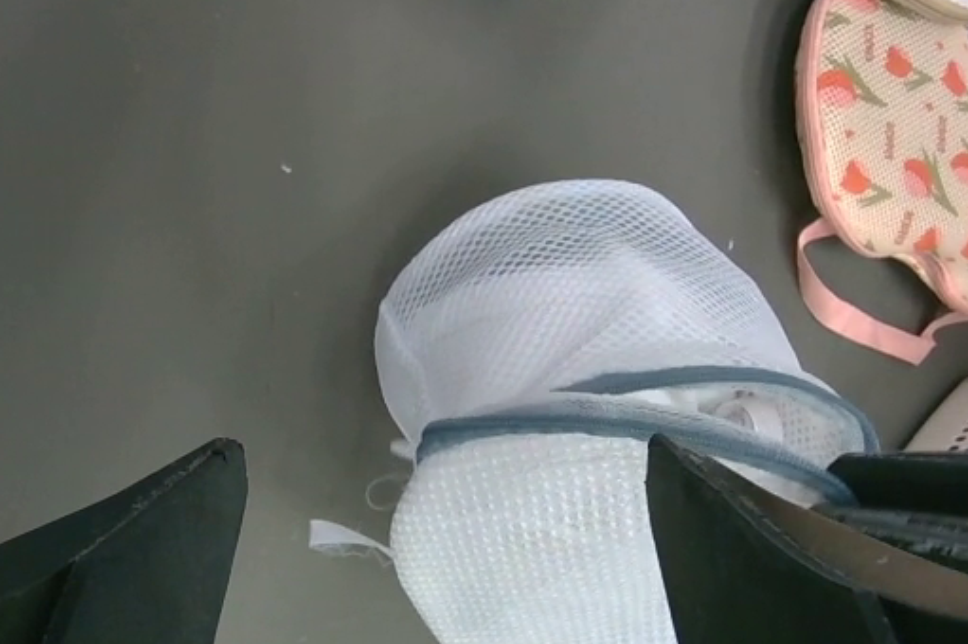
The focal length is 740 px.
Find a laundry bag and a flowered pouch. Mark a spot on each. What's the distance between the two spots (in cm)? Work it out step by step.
Laundry bag: at (569, 324), depth ≈ 24.8 cm
Flowered pouch: at (914, 144), depth ≈ 44.6 cm
Difference in the image plane ≈ 27.4 cm
Depth difference = 44.6 - 24.8 = 19.8 cm
Distance = √(difference in the image plane² + depth difference²) = √(27.4² + 19.8²) = 33.8 cm
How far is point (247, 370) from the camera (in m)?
0.313
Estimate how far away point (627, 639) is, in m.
0.221
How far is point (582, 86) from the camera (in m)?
0.390
